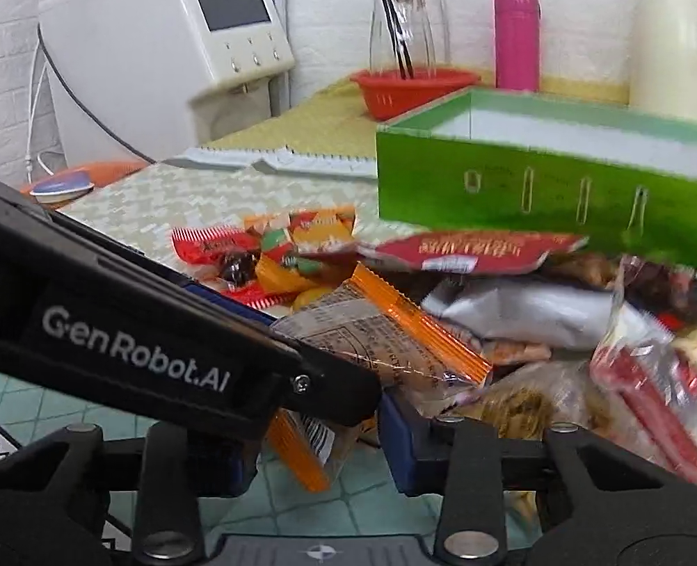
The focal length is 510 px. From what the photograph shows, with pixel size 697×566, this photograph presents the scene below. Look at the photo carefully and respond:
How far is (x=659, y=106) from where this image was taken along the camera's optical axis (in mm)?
539

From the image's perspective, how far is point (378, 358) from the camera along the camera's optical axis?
15.3 centimetres

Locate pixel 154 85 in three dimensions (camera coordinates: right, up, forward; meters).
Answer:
(-0.303, 0.309, 0.733)

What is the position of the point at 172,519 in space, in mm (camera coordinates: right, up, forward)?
(-23, -31, 61)

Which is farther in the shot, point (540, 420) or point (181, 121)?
point (181, 121)

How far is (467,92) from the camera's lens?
0.49m

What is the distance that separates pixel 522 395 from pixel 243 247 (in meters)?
0.20

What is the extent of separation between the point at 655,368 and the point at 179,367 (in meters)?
0.17

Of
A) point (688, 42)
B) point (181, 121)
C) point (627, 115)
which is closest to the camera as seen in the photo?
point (627, 115)

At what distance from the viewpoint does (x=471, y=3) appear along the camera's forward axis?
2.259 feet

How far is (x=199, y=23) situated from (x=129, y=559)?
0.76 metres

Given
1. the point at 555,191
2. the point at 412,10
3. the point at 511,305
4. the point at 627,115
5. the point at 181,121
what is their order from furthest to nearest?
the point at 181,121 → the point at 412,10 → the point at 627,115 → the point at 555,191 → the point at 511,305

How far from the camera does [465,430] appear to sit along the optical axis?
91mm

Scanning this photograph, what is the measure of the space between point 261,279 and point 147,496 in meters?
0.22

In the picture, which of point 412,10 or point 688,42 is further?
point 412,10

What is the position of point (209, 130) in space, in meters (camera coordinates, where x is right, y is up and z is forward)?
(-0.219, 0.241, 0.777)

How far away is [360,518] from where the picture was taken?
0.17 m

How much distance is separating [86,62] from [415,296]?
2.721ft

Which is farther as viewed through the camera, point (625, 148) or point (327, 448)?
point (625, 148)

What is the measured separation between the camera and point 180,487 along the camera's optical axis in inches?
2.69

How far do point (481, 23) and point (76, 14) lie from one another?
689mm

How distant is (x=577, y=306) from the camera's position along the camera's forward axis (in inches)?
7.90

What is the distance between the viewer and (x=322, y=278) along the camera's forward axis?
27.0 centimetres
